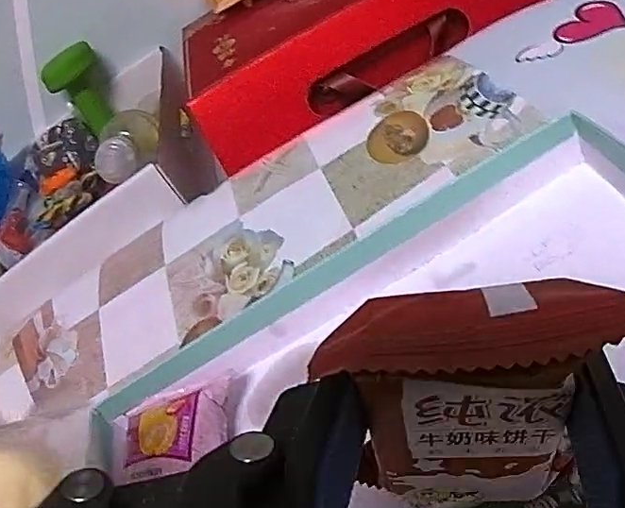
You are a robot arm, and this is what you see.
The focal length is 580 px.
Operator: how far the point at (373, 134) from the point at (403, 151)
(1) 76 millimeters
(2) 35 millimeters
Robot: (2) 35 millimeters
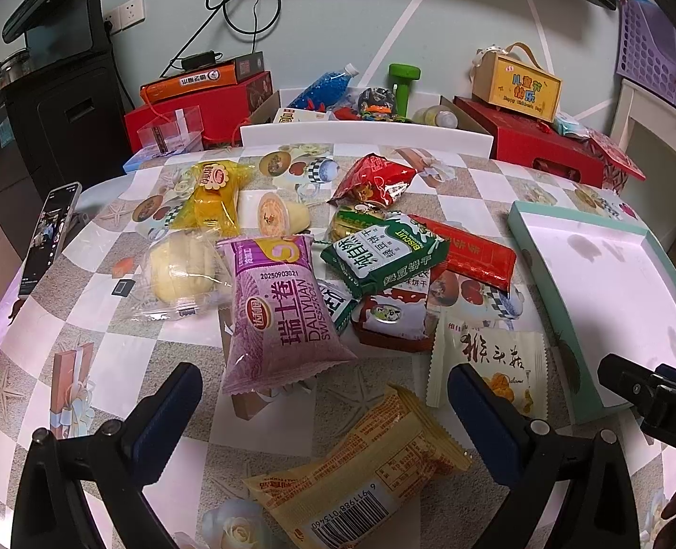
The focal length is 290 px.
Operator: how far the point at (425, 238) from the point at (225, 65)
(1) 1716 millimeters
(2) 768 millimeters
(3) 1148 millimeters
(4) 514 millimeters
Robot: (4) 514 millimeters
